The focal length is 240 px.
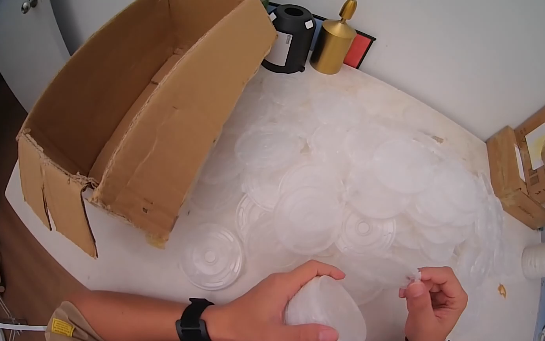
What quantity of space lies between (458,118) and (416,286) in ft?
1.65

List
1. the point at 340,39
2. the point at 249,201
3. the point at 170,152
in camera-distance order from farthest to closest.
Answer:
the point at 340,39, the point at 249,201, the point at 170,152

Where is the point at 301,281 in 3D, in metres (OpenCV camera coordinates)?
(0.027, 0.115, 0.232)

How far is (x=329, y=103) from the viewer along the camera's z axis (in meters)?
0.40

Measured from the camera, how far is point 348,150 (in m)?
0.33

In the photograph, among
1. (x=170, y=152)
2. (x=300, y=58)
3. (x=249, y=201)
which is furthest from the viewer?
(x=300, y=58)

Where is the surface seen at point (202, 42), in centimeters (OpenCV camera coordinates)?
(-7.8, -13.2, 22.1)

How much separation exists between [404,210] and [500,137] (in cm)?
45.1

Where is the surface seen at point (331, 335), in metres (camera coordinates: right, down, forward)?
(0.045, 0.141, 0.168)

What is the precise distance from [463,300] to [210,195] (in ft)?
1.09

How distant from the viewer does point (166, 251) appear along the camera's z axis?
11.34 inches

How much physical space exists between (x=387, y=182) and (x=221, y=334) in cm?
26.7

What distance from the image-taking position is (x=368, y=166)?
1.000ft

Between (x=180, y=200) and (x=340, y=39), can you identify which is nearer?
(x=180, y=200)

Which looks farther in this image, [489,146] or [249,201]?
[489,146]

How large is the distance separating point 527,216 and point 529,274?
0.15 m

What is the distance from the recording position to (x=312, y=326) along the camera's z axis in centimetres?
17.2

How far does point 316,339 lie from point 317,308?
0.098 ft

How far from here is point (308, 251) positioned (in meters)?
0.29

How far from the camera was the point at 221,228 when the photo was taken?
0.31 m

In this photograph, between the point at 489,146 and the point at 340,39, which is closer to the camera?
the point at 340,39

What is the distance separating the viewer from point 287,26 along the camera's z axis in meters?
0.36

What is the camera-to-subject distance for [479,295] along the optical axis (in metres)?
0.28
